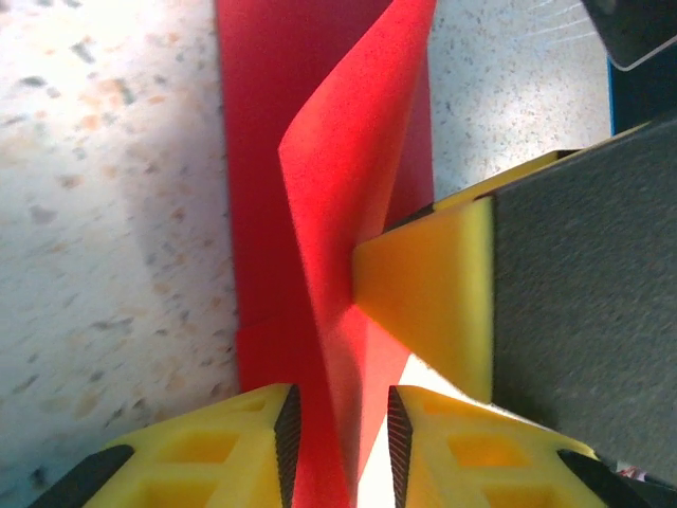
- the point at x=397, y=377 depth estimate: 5.5 in
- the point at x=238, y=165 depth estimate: 3.7 in
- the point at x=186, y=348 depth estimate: 3.4 in
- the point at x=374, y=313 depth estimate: 3.7 in
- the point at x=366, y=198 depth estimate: 4.5 in
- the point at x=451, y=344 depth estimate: 2.9 in
